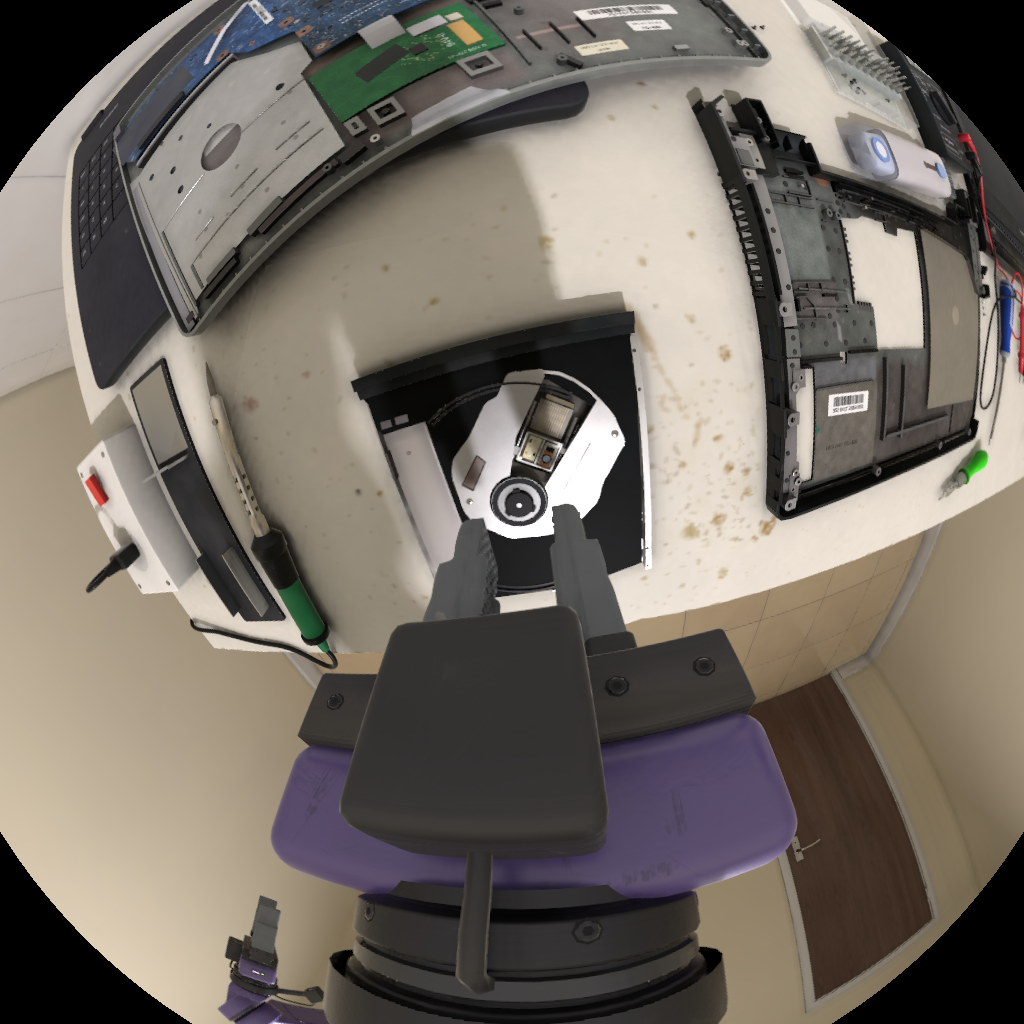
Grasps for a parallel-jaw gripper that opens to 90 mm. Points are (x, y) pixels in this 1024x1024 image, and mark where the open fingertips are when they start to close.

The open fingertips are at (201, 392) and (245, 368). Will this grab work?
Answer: No

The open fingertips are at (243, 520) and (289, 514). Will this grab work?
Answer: Yes

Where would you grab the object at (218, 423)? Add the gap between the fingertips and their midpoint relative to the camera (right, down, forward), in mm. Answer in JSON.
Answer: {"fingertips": [[246, 518], [285, 514]], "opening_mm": 37, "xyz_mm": [-160, 3, 199]}

